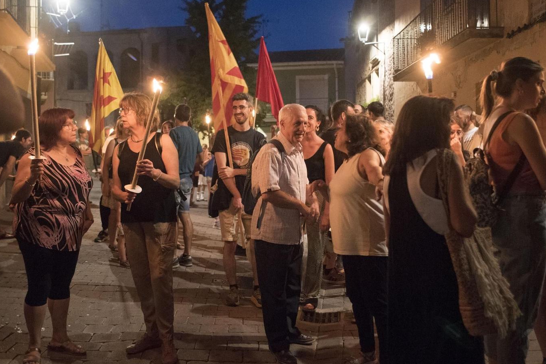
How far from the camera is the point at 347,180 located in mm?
4569

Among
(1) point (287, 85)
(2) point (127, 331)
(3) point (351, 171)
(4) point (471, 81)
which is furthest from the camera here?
(1) point (287, 85)

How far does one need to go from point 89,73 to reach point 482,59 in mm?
34916

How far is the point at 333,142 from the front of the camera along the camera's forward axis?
7357 mm

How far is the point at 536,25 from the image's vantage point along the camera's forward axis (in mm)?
11285

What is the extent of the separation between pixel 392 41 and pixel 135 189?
19461 mm

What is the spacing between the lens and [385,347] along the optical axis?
4.21 m

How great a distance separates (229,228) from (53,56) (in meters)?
19.8

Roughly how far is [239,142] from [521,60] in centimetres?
372

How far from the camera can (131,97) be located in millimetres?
5004

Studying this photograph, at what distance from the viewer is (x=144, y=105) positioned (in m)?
4.98

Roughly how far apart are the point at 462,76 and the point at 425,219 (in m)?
13.7

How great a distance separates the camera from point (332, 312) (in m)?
6.07

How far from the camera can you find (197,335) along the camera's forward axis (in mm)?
5368

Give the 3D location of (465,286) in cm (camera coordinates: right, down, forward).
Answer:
(94, 51, 291)

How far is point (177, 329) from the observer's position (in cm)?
555

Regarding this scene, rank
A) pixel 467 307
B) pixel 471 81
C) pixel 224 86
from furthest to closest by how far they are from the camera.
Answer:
pixel 471 81
pixel 224 86
pixel 467 307

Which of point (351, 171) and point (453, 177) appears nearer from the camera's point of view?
point (453, 177)

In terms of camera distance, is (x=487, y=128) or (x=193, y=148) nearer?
(x=487, y=128)

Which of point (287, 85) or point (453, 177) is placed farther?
point (287, 85)

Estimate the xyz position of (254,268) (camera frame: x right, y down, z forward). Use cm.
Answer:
(-19, 92, 625)

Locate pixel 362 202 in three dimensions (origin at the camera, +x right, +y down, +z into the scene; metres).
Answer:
(0.68, 0.15, 4.53)

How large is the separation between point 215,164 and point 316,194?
1316 mm
